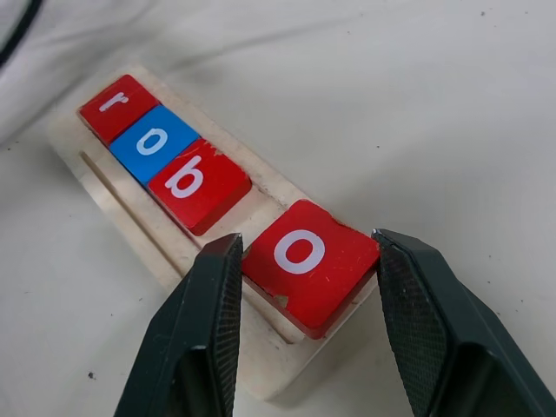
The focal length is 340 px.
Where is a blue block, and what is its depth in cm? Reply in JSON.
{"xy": [145, 148], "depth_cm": 15.0}
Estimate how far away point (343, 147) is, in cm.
14.7
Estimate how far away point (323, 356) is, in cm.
10.9
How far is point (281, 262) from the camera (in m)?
0.10
